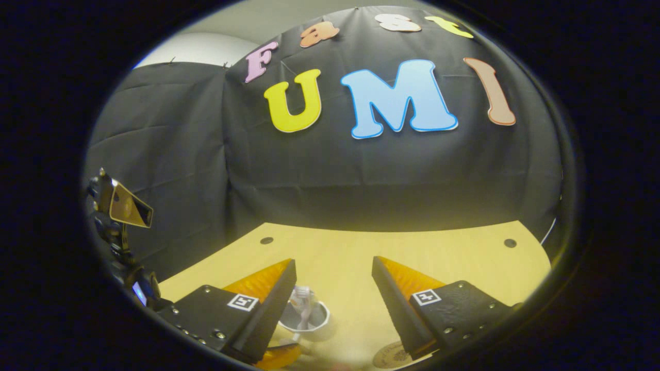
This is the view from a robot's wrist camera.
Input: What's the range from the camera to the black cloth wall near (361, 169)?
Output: That's 59.0cm.
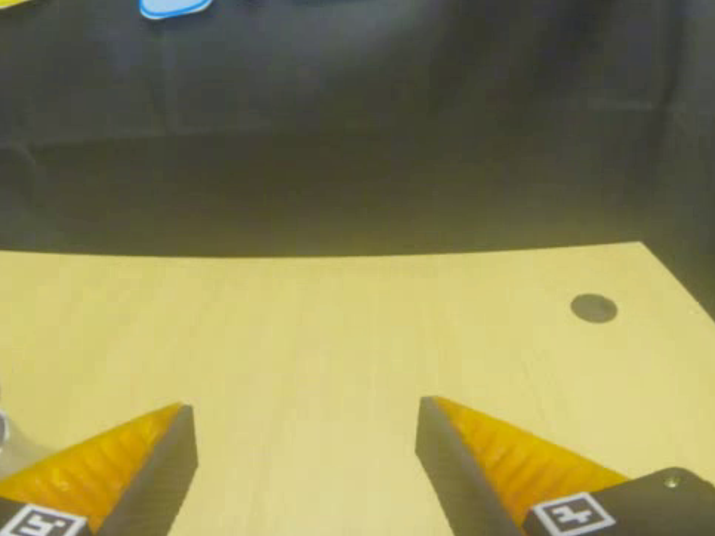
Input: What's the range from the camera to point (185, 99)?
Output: That's 57.1cm.
